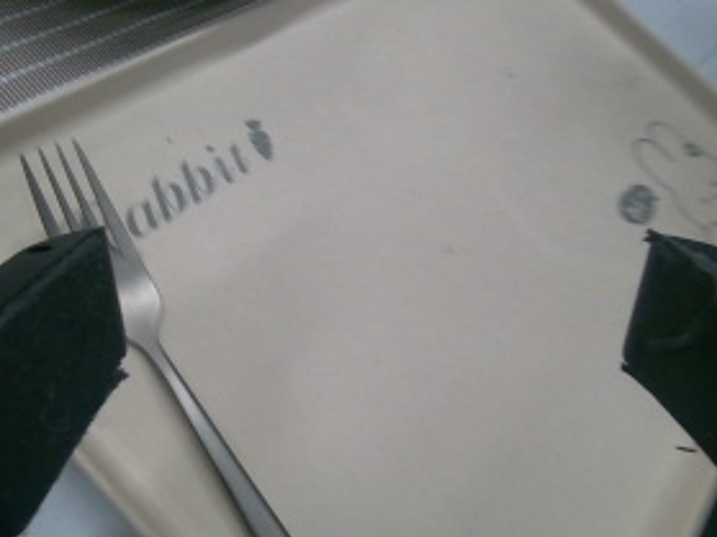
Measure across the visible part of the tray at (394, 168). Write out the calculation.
Physical span ≈ 27.5 cm
Edges: (149, 54), (715, 486)
Apparent span = √((715 - 149)² + (486 - 54)²) = 712 px
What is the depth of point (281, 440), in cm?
17.9
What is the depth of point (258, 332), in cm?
19.2
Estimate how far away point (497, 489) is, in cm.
19.4
